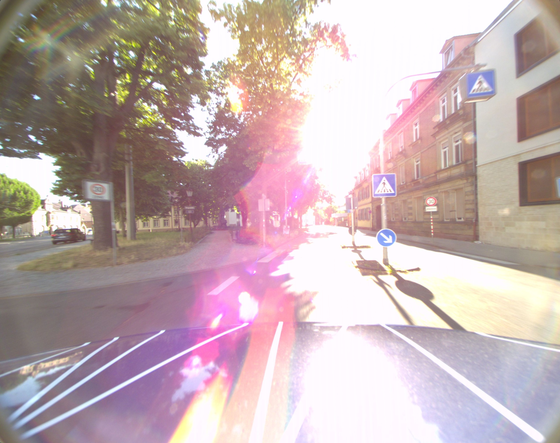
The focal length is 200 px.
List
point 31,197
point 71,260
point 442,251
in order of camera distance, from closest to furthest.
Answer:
1. point 71,260
2. point 442,251
3. point 31,197

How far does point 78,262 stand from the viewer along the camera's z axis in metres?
7.34

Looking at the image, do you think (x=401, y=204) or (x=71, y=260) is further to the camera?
(x=401, y=204)

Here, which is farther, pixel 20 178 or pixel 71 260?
pixel 20 178

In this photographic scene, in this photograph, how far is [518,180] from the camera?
9332mm

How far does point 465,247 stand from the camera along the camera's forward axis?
418 inches

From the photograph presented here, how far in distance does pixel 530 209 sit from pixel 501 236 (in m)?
1.83

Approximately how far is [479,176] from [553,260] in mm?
5904

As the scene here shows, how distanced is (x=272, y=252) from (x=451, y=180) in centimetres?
1282

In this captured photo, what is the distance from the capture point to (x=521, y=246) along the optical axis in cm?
929

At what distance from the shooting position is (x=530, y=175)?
8998 mm

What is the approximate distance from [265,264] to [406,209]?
18.3 meters

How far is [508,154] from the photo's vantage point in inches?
381

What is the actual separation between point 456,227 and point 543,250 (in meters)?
4.76

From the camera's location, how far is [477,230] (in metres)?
11.5

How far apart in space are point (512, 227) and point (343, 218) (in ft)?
150

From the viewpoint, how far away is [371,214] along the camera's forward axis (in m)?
29.8

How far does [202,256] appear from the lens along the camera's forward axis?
9479 millimetres

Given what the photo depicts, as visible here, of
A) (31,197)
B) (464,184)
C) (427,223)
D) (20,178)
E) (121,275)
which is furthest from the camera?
(20,178)

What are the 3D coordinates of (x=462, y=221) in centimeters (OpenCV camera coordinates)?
(1194, -16, 1292)

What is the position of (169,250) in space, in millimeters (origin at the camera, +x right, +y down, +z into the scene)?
(-5749, 1374, 10133)

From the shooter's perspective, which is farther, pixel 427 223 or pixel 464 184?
pixel 427 223

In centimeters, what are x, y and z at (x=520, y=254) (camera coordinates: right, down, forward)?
(1015, 131, 835)
